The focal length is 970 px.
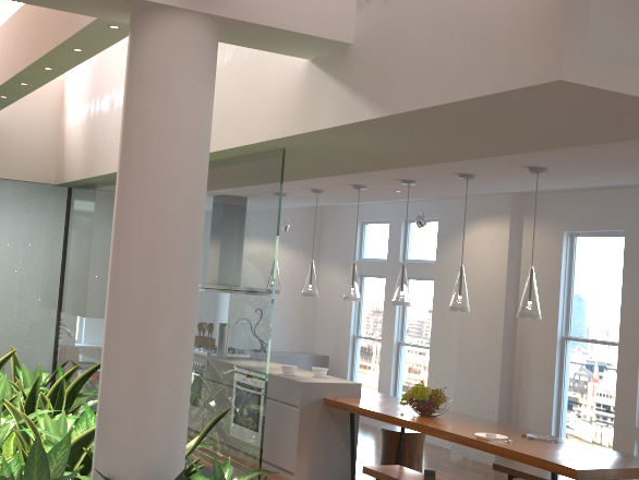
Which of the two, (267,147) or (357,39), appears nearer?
(357,39)

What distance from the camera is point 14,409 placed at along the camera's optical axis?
5.08 m

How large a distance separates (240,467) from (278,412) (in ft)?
12.7

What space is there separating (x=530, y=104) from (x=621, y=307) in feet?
19.6

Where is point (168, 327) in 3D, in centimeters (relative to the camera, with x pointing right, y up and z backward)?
(-53, -31, -334)

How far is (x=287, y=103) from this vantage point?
4.14 m

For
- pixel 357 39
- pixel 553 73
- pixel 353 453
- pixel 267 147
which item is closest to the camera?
pixel 553 73

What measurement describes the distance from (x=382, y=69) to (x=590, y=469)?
10.6 ft

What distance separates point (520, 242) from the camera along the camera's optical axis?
981 centimetres

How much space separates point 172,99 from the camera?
11.0 ft

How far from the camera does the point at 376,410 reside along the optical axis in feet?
25.0

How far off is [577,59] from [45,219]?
18.1 ft

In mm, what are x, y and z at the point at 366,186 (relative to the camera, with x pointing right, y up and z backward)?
(402, 461, -8289)

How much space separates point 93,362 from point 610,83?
4.69m

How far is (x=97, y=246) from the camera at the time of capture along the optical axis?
6.79 m

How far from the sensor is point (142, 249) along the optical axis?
3.33 metres

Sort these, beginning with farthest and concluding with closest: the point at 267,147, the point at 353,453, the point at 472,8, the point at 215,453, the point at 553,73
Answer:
the point at 353,453, the point at 215,453, the point at 267,147, the point at 472,8, the point at 553,73

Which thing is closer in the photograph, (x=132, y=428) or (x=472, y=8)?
(x=472, y=8)

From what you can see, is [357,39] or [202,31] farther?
[357,39]

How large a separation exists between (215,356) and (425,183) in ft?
11.2

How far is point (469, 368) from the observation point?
1012 cm

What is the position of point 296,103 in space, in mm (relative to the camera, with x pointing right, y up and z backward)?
(-100, 576, -4067)

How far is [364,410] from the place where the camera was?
25.2 feet
